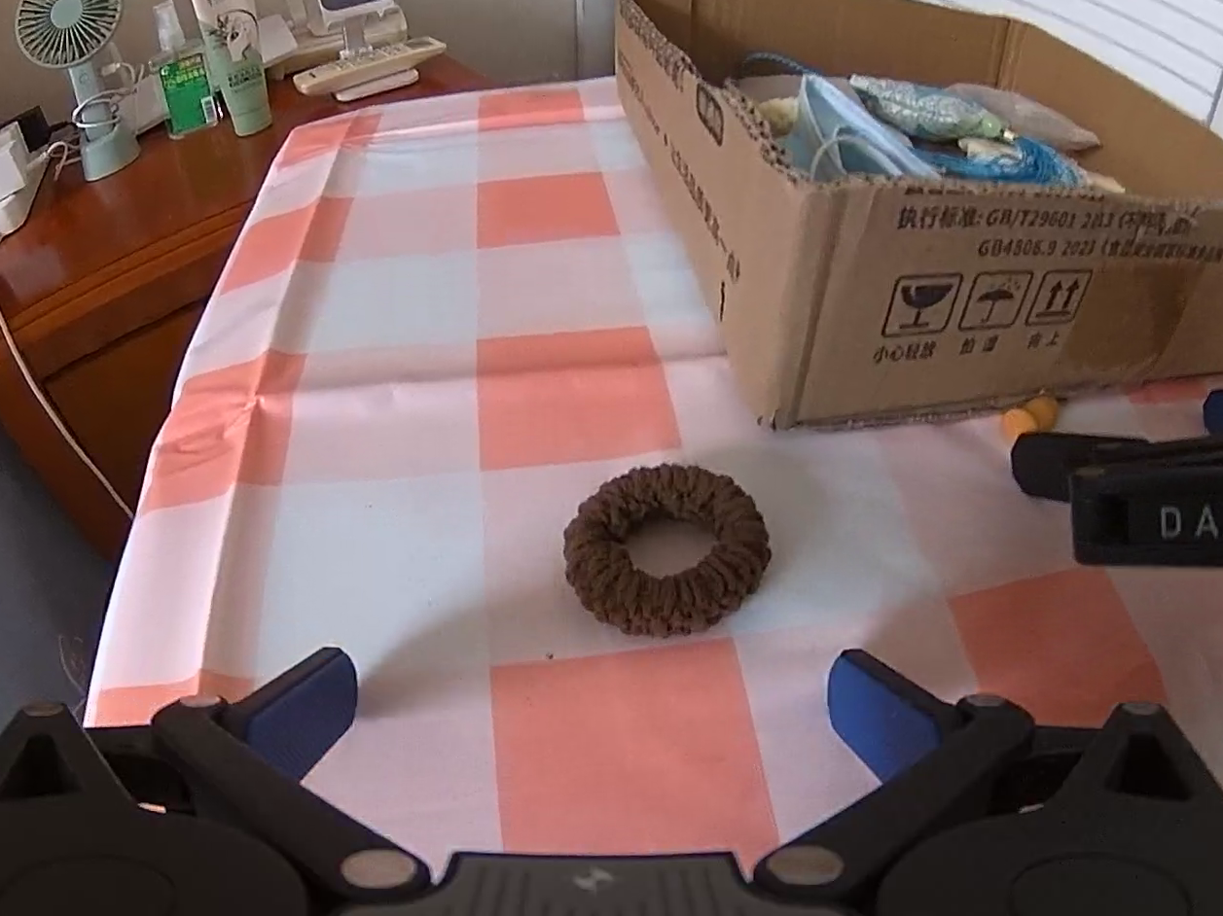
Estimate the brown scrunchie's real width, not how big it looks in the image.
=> 0.045 metres
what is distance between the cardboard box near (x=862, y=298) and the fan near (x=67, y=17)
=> 0.657 metres
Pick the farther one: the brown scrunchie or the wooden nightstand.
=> the wooden nightstand
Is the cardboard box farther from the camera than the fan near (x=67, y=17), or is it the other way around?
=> the fan
